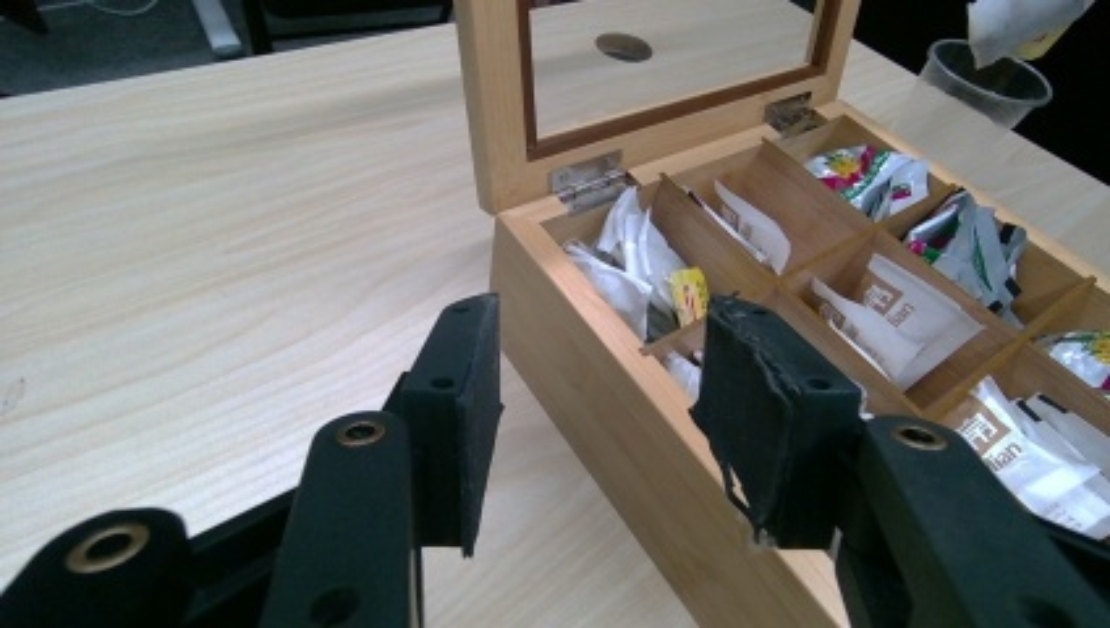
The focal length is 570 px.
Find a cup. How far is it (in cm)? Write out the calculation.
Position in the image: (1003, 87)
Opposite edges: (930, 45), (1034, 107)
Apparent size = √((1034 − 930)² + (107 − 45)²) = 121 px
Actual size ≈ 6.8 cm
Distance from the camera = focal length × actual size ÷ apparent size = 570 × 6.8 ÷ 121 = 32.0 cm
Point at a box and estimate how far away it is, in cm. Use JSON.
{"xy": [684, 139], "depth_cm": 26.5}
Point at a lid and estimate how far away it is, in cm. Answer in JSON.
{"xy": [629, 77], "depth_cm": 24.6}
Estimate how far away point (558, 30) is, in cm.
21.8
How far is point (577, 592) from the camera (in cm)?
21.0
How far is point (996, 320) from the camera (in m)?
0.221
